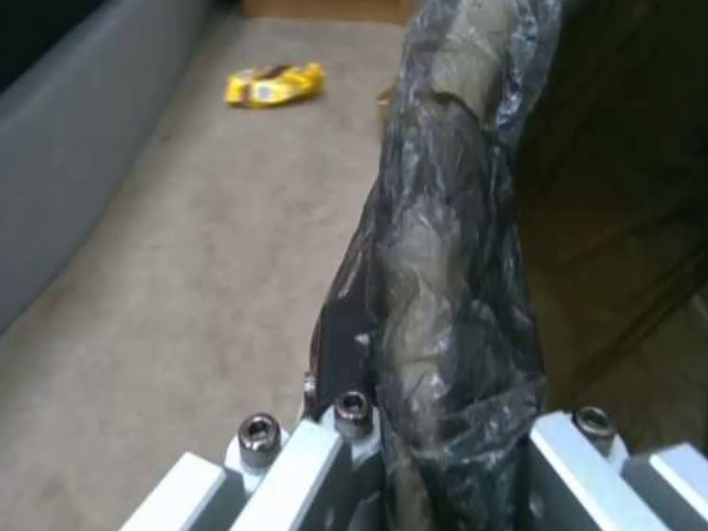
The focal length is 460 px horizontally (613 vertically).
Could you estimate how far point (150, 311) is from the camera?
1.937 ft

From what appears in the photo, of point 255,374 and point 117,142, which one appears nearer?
point 255,374

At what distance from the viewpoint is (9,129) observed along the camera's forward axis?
516 millimetres

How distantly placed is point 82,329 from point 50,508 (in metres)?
0.189

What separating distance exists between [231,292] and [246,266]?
4.2cm

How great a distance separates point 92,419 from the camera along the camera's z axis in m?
0.497

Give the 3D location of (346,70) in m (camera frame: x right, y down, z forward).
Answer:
(-0.017, -0.304, 0.974)

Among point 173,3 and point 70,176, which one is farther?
point 173,3

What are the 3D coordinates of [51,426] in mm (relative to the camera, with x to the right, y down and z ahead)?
(-343, 136, 491)

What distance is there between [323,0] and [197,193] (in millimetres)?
561

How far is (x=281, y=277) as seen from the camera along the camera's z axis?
629mm

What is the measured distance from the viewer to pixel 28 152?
54.7 centimetres

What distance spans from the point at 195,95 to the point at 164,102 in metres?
0.066

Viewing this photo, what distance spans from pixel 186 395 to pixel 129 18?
485 mm

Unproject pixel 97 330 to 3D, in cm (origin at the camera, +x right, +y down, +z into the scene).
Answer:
(-33.2, 6.3, 57.1)

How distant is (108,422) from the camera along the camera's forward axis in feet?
1.625

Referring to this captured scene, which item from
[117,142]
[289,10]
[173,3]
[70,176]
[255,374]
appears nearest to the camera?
[255,374]

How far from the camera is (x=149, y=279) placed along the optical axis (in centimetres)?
62.4

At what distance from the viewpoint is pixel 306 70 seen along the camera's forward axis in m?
0.885

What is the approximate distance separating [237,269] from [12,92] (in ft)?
1.026

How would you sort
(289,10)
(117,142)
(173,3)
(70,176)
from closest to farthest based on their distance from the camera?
1. (70,176)
2. (117,142)
3. (173,3)
4. (289,10)

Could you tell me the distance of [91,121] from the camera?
652 millimetres

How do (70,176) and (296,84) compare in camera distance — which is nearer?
(70,176)
